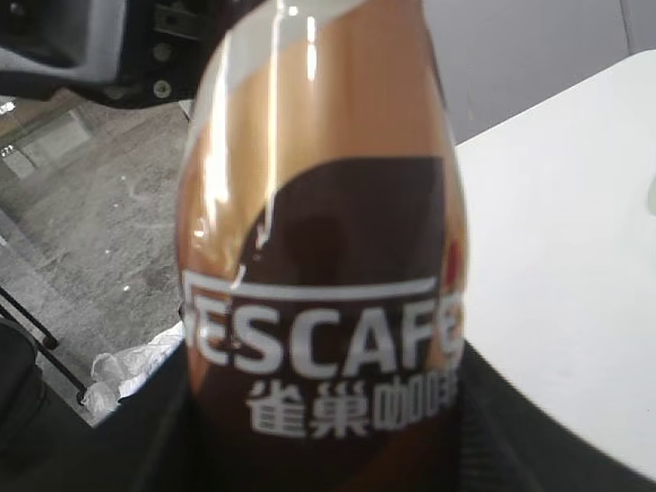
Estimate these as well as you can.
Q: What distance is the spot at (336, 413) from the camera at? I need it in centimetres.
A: Maybe 8.5 cm.
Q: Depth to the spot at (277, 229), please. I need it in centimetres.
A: Approximately 8.2 cm.
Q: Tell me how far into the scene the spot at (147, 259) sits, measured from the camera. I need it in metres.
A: 3.011 m.
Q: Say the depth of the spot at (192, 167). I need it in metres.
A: It's about 0.089 m away.
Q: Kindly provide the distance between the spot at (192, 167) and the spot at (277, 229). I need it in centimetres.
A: About 1.9 cm apart.
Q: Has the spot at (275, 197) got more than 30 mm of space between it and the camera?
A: yes
